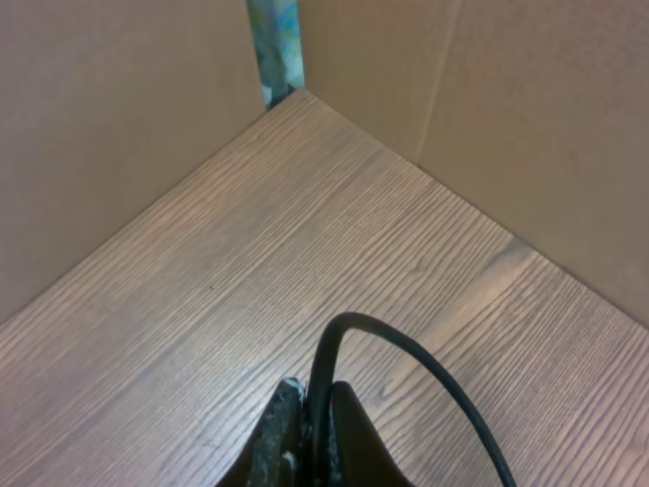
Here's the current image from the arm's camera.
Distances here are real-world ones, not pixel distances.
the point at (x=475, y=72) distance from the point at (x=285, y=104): 312mm
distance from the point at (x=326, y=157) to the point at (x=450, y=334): 286mm
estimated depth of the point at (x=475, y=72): 420mm
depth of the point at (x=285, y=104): 653mm
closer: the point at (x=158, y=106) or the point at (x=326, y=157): the point at (x=158, y=106)
